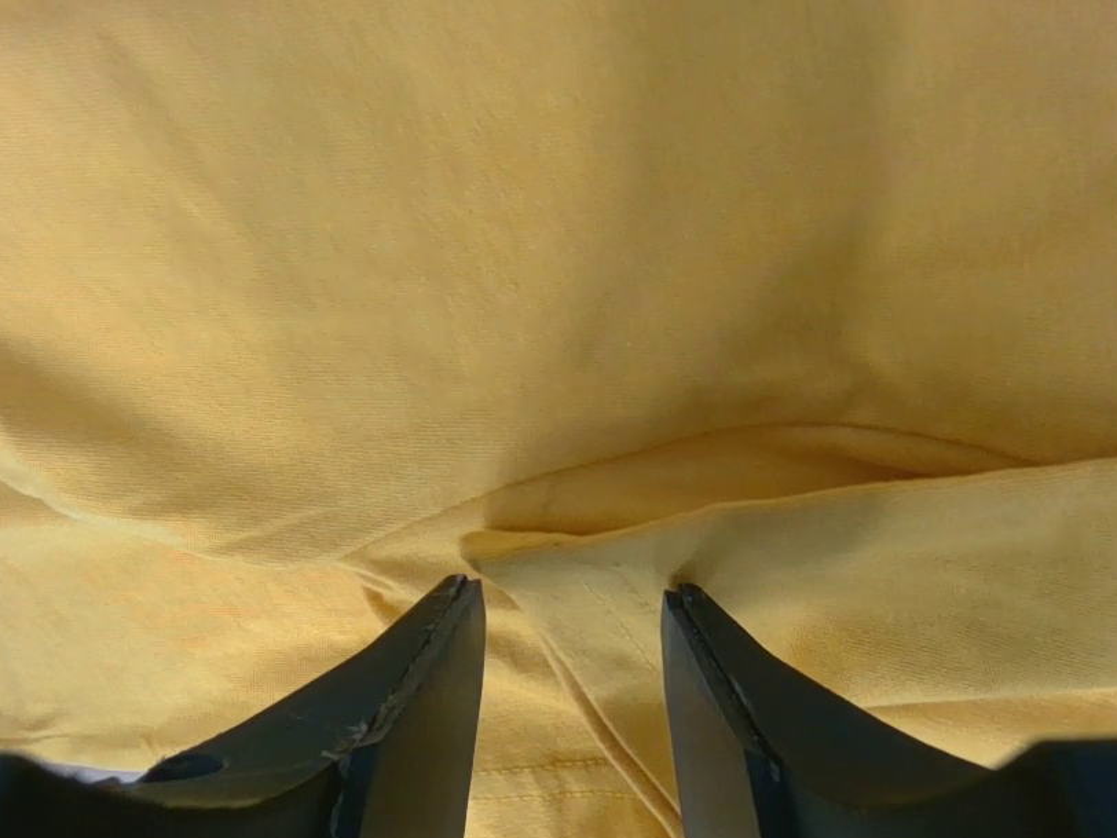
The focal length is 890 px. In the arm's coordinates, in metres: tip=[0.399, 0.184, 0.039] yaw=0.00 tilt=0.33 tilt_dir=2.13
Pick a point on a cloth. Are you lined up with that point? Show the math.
Cloth: pixel (897, 314)
Going straight down, the gripper lands at: (572, 578)
Gap right in the image ≈ 0.046 m
Gap up in the image ≈ 0.046 m
Image right, in the arm's axes = (cos(yaw), sin(yaw)) = (cos(0.00), sin(0.00)) = (1.000, 0.000)
Image up, in the arm's axes = (-sin(yaw), cos(yaw)) = (0.000, 1.000)
Move = gap right × image right + gap up × image up = 0.046 × (1.000, 0.000) + 0.046 × (0.000, 1.000) = (0.046, 0.046) m
Goal = tip + move = (0.399, 0.184) + (0.046, 0.046) = (0.445, 0.230) m
Distance to move = √(0.046² + 0.046²) = 0.065 m
Lined up (within 0.02 m)? 0.065 ≥ 0.02, so no
